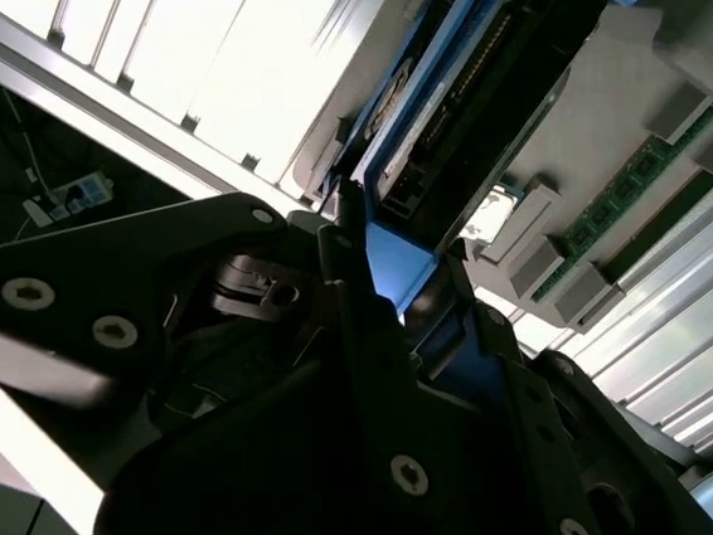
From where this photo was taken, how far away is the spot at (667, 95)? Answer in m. 0.258 metres
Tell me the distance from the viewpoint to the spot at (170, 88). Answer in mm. 268 millimetres
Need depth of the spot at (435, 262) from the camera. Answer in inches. 5.5 inches
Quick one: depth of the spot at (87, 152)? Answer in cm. 111.9 centimetres
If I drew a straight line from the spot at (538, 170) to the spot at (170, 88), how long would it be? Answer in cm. 20.7 centimetres
